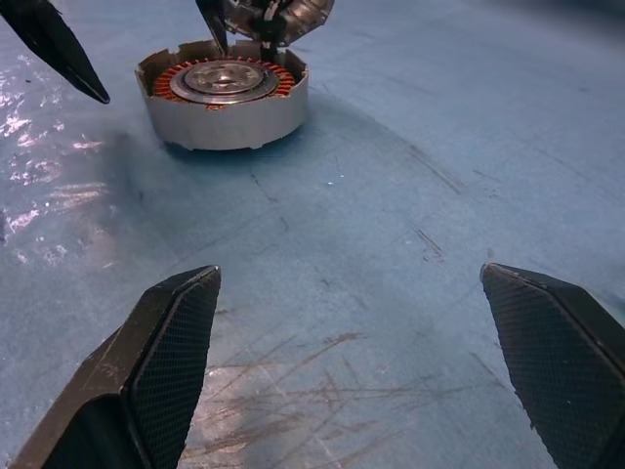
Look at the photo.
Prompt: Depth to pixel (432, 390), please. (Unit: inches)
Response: Estimated at 5.0 in.

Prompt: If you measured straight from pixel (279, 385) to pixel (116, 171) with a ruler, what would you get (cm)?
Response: Around 14.6 cm.

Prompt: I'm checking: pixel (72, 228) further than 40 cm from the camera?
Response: No

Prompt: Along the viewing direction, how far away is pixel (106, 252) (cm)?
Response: It's 16.5 cm away.

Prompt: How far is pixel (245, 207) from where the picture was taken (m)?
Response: The camera is 0.185 m from pixel (245, 207).

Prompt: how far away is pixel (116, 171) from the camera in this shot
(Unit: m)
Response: Estimated at 0.203 m.

